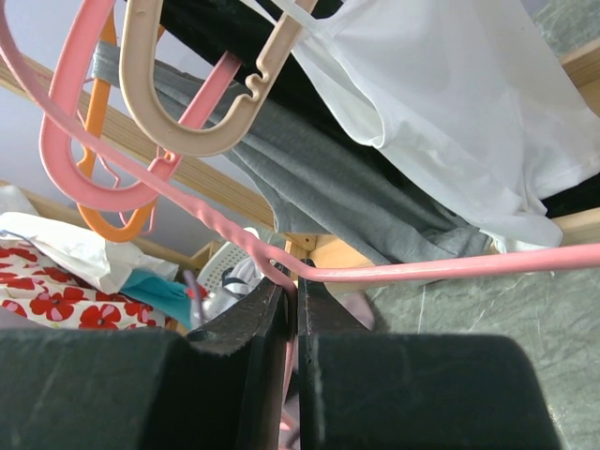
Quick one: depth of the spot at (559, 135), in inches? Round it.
Close to 15 in.
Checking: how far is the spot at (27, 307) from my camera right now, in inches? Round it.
Its depth is about 21 in.
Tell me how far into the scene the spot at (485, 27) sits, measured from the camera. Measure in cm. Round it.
35 cm.
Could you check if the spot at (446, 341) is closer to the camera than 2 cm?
no
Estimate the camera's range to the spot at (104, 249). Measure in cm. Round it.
The depth is 57 cm.
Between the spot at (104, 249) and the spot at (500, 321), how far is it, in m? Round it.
I'd say 0.56 m.
